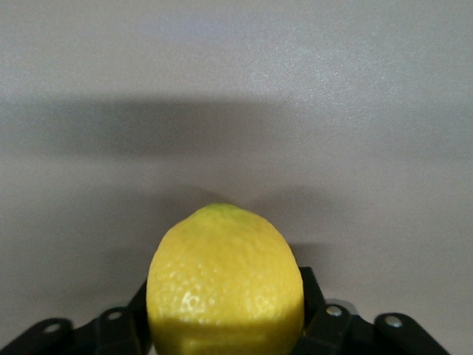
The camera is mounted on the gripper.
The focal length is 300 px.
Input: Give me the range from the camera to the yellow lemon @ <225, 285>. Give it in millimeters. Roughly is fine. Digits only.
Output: 97
